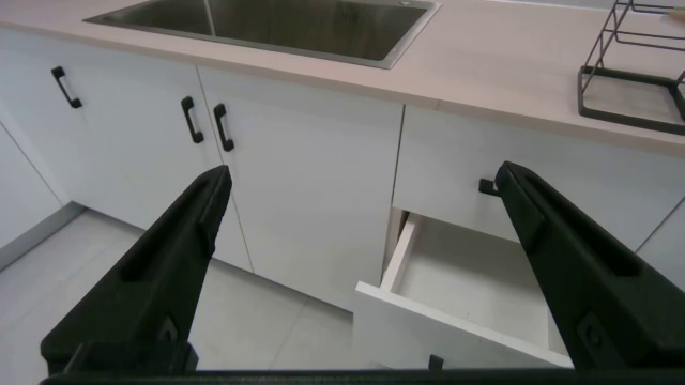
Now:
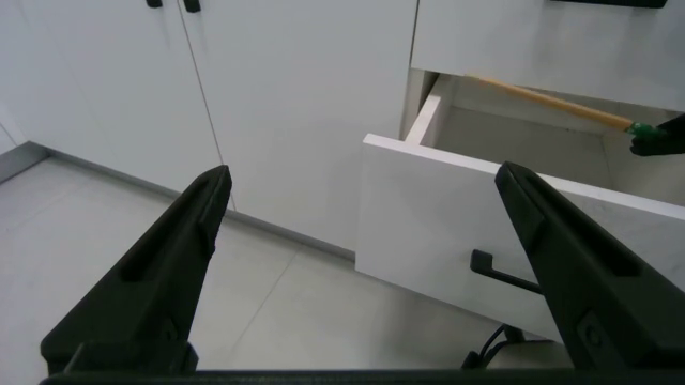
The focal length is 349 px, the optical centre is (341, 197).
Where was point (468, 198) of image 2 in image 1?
[424, 332]
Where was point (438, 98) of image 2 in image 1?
[412, 228]
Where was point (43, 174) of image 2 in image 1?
[82, 226]
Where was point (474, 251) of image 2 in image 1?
[431, 355]
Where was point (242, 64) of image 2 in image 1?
[265, 184]
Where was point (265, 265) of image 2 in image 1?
[278, 317]
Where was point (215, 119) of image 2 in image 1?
[241, 213]
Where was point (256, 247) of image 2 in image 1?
[270, 300]
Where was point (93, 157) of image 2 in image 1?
[131, 221]
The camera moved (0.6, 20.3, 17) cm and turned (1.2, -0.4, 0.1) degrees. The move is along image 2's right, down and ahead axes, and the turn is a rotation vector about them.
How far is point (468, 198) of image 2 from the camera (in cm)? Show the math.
Same point in image 1: (424, 332)
Lens distortion: small
With the camera's turn undone = (424, 332) rotated by (-1.2, 0.4, -0.1) degrees = (428, 341)
Shift in y = 341 − 198 = 143 px
Pixels from centre = 341 − 197 = 144 px
Depth = (focal length × move down − pixels from centre × move ahead) ÷ shift = (349 × 20.3 − 144 × 17) ÷ 143 = (7084.7 − 2448) ÷ 143 = 4636.7 ÷ 143 = 32.4 cm
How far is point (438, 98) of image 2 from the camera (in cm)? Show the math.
Same point in image 1: (412, 228)
Lens distortion: small
With the camera's turn undone = (412, 228) rotated by (-1.2, 0.4, -0.1) degrees = (415, 235)
Shift in y = 235 − 98 = 137 px
Pixels from centre = 235 − 197 = 38 px
Depth = (focal length × move down − pixels from centre × move ahead) ÷ shift = (349 × 20.3 − 38 × 17) ÷ 137 = (7084.7 − 646) ÷ 137 = 6438.7 ÷ 137 = 47.0 cm
